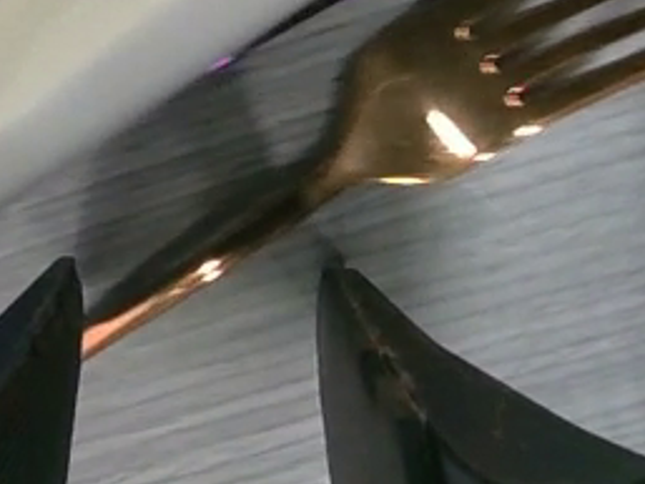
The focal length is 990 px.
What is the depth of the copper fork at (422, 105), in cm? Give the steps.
Actual size ≈ 2.3 cm
Endpoints: (385, 29), (457, 175)
Size in the image = √((457 − 385)² + (175 − 29)²) = 163 px
Distance = focal length × actual size / size in the image = 990 × 2.3 / 163 = 14.0 cm
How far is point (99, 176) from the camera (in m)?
0.15
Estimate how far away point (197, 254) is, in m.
0.15
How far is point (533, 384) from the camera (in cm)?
15.7
